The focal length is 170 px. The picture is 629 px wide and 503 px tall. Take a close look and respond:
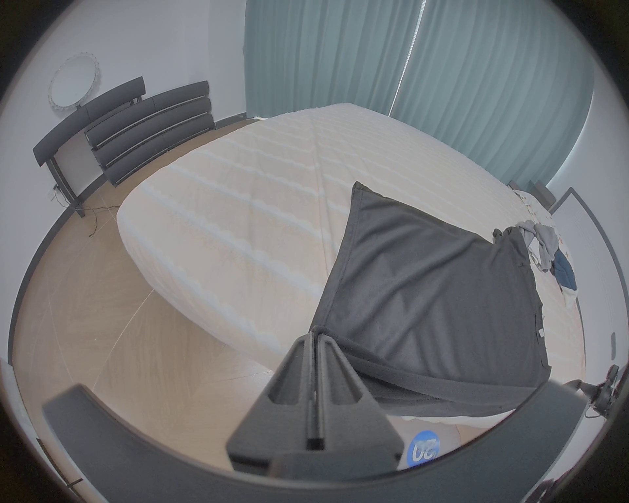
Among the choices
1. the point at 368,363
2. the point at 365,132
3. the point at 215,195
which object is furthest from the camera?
the point at 365,132

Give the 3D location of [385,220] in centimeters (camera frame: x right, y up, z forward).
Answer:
(11.6, 4.9, 25.9)

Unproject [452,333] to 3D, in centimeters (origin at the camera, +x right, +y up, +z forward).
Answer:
(17.8, -10.5, 16.5)

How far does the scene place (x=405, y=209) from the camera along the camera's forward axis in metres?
0.28

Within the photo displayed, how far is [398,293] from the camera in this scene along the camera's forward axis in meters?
0.19

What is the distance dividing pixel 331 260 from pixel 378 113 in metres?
1.28

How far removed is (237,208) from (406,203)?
1.043 ft

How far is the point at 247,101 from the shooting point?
5.381 feet

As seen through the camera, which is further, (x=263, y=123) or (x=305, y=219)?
(x=263, y=123)

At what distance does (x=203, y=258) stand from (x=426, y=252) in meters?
0.32

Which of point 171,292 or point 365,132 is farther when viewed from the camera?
point 365,132

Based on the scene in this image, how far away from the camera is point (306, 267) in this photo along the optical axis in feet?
0.68

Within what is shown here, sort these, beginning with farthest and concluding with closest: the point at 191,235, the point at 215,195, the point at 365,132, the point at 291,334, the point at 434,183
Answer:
the point at 365,132 > the point at 434,183 > the point at 215,195 > the point at 191,235 > the point at 291,334

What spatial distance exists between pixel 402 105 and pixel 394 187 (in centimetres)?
138.4

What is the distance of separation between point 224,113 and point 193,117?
1.607 ft

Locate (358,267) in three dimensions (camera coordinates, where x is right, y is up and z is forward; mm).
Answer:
(56, -21, 208)

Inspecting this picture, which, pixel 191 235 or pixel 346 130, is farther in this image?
pixel 346 130

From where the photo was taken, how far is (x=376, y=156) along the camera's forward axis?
16.70 inches

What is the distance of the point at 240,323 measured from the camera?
6.73 inches

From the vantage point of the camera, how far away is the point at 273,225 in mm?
237

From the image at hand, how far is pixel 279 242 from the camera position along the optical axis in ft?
0.73

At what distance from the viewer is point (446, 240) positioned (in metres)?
0.25

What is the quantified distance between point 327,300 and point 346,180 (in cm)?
25.4
